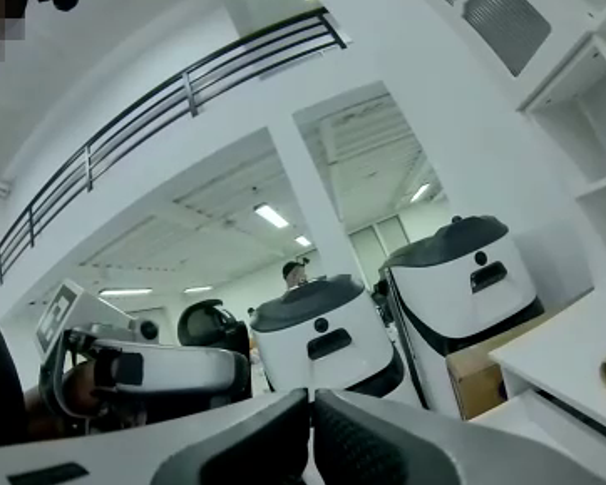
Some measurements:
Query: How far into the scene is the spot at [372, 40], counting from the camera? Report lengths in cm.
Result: Roughly 170 centimetres from the viewpoint.
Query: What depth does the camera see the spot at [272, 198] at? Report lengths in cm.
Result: The spot at [272, 198] sits about 354 centimetres away.
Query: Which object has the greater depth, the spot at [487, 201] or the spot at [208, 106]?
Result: The spot at [208, 106] is further away.
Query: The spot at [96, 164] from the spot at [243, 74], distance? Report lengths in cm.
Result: It comes to 194 centimetres.
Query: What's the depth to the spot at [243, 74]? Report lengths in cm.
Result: 231 centimetres, roughly.
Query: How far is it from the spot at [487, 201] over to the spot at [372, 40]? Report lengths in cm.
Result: I'd say 154 centimetres.
